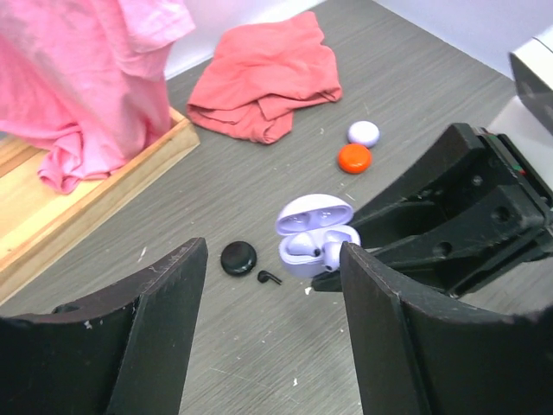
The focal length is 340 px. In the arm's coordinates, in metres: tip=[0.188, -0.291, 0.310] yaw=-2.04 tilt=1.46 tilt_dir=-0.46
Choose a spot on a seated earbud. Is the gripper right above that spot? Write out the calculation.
Seated earbud: at (302, 244)
Spot straight below the gripper: (293, 360)
Error right in the image ≈ 0.014 m
Error up in the image ≈ 0.024 m
Image right, in the arm's axes = (cos(yaw), sin(yaw)) = (cos(-2.04), sin(-2.04)) = (-0.452, -0.892)
Image up, in the arm's axes = (-sin(yaw), cos(yaw)) = (0.892, -0.452)
Move = error right × image right + error up × image up = 0.014 × (-0.452, -0.892) + 0.024 × (0.892, -0.452) = (0.015, -0.023) m
Goal = tip + move = (0.188, -0.291) + (0.015, -0.023) = (0.203, -0.314) m
Length of the move = √(0.015² + (-0.023)²) = 0.027 m
Lined up (within 0.02 m)? 0.027 ≥ 0.02, so no
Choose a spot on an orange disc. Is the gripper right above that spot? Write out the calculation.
Orange disc: at (354, 156)
Spot straight below the gripper: (293, 360)
Error right in the image ≈ 0.098 m
Error up in the image ≈ 0.278 m
Image right, in the arm's axes = (cos(yaw), sin(yaw)) = (cos(-2.04), sin(-2.04)) = (-0.452, -0.892)
Image up, in the arm's axes = (-sin(yaw), cos(yaw)) = (0.892, -0.452)
Move = error right × image right + error up × image up = 0.098 × (-0.452, -0.892) + 0.278 × (0.892, -0.452) = (0.204, -0.213) m
Goal = tip + move = (0.188, -0.291) + (0.204, -0.213) = (0.392, -0.504) m
Length of the move = √(0.204² + (-0.213)²) = 0.295 m
Lined up (within 0.02 m)? 0.295 ≥ 0.02, so no
